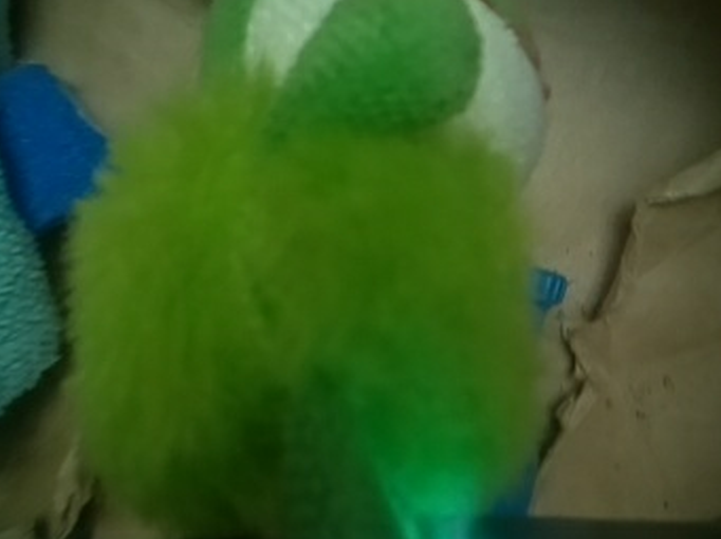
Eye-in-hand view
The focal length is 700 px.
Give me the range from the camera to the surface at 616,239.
157 millimetres
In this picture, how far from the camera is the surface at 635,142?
158 millimetres
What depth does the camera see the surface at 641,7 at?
153 millimetres
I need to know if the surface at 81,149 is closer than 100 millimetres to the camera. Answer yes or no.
No
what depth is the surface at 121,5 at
153 millimetres
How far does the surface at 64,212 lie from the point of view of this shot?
140 millimetres
